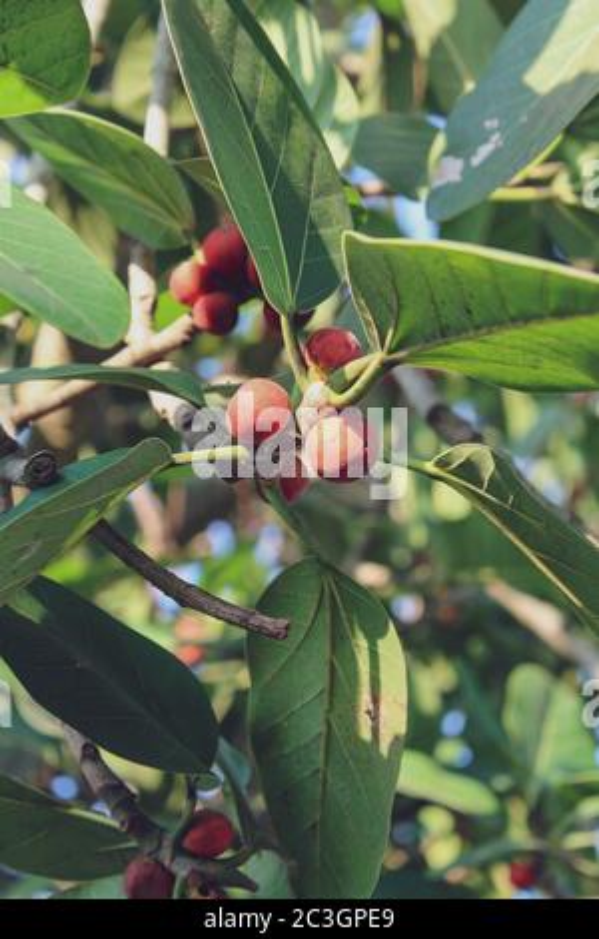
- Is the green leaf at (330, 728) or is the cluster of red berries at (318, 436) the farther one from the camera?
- I think the green leaf.
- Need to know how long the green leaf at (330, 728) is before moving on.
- Somewhere around 93 mm.
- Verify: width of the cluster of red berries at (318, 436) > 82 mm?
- no
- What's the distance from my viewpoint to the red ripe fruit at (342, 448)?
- Estimated at 571 mm.
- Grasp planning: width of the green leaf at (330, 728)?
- Looks like 42 mm.
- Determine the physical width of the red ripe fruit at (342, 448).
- 16 mm
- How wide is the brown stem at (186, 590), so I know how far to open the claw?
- Approximately 6 mm.
